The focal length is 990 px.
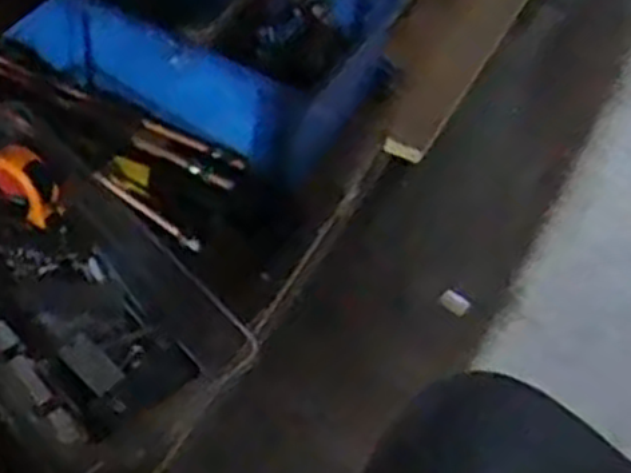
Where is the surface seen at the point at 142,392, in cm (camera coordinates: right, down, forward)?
(-13.1, 11.8, 74.2)

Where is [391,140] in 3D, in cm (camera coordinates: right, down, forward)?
(7.8, -10.0, 104.6)

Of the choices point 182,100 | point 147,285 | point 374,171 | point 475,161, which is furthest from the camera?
point 475,161

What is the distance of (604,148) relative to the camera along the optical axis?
148.1cm

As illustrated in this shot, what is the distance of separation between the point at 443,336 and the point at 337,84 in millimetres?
328

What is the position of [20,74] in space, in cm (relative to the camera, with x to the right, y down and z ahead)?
(-29.1, -16.0, 95.4)

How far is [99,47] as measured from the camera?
35.83 inches

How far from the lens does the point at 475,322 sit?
1181 mm

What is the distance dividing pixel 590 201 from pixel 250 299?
63.6 cm

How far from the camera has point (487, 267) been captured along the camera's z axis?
121.1cm

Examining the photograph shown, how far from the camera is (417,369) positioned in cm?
111.2

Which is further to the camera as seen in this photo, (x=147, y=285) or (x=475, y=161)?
(x=475, y=161)

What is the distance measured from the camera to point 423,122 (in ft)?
3.498

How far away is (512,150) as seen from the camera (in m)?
1.323

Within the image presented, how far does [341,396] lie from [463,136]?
1.232 ft

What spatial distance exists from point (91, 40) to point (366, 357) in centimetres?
44.4

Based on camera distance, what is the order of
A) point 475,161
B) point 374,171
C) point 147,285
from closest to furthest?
1. point 147,285
2. point 374,171
3. point 475,161

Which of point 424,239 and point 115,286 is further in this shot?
point 424,239

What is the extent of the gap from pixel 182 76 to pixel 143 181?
0.106 meters

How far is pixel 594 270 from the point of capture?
1293mm

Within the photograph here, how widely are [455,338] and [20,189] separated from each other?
0.559 metres

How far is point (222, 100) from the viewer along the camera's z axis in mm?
888

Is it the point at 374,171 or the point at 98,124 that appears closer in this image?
the point at 98,124
